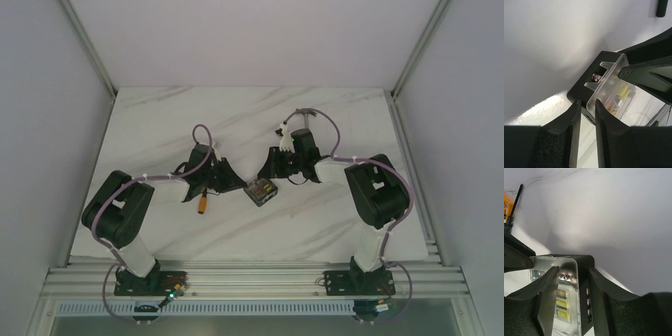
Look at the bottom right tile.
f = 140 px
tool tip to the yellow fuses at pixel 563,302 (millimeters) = 39
